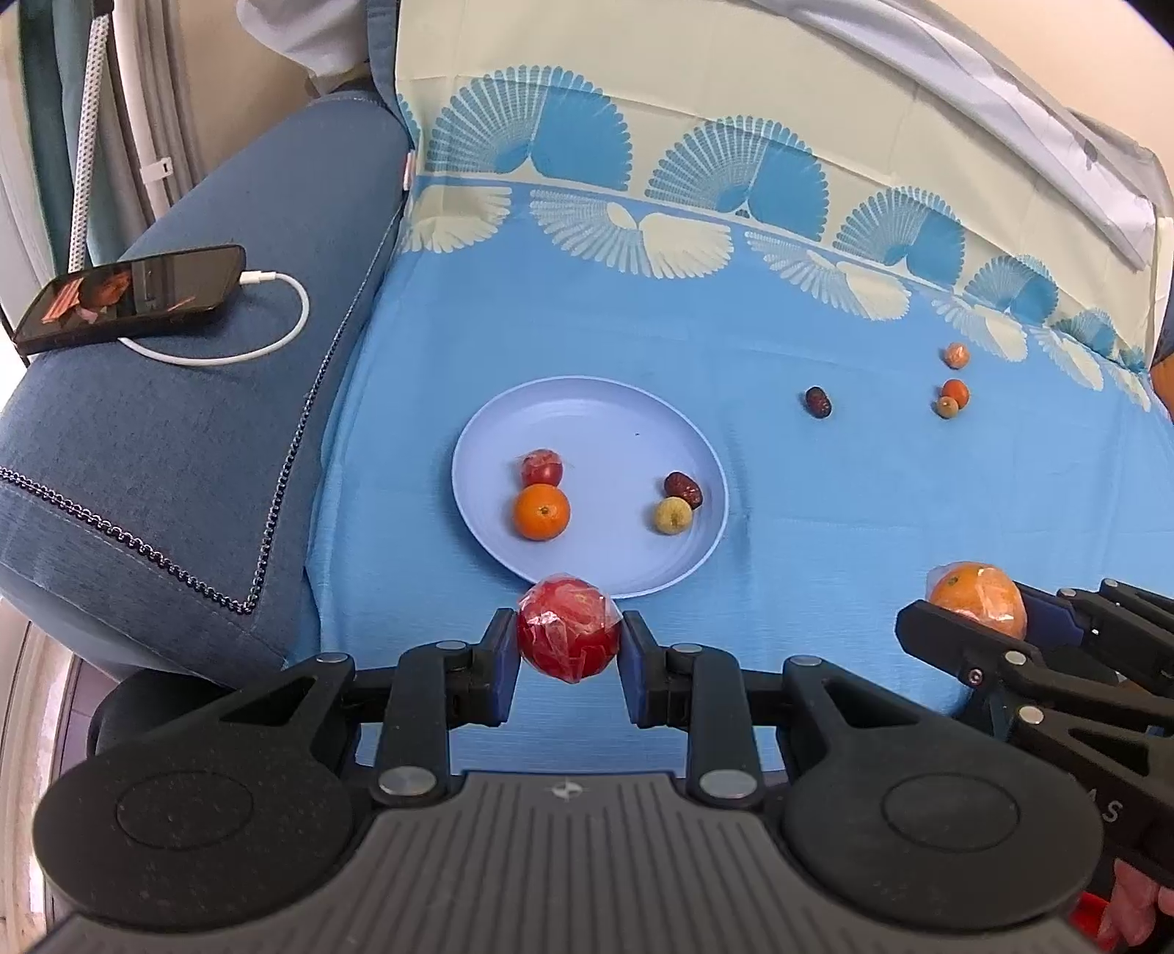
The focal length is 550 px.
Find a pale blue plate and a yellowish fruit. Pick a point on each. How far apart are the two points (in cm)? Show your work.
Pale blue plate: pixel (625, 419), depth ≈ 45.5 cm
Yellowish fruit: pixel (671, 514), depth ≈ 38.6 cm
Offset in the image plane ≈ 8.1 cm
Depth offset = 45.5 - 38.6 = 6.9 cm
Total distance = sqrt(offset in the image plane^2 + depth offset^2) = sqrt(8.1^2 + 6.9^2) = 10.6 cm
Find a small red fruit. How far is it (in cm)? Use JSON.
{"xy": [543, 465], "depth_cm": 38.7}
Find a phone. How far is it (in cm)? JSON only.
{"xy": [132, 293], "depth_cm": 23.6}
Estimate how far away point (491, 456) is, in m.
0.408
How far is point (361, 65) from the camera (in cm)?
54.4
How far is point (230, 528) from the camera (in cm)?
25.8
